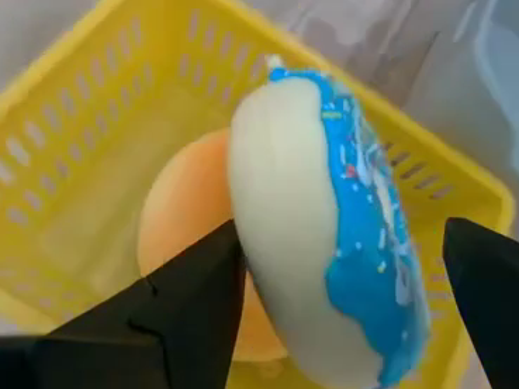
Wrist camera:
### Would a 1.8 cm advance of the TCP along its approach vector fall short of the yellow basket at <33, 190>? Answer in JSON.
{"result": true}

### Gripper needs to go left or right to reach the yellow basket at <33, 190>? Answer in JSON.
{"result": "left"}

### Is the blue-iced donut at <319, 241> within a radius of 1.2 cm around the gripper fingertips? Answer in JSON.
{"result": false}

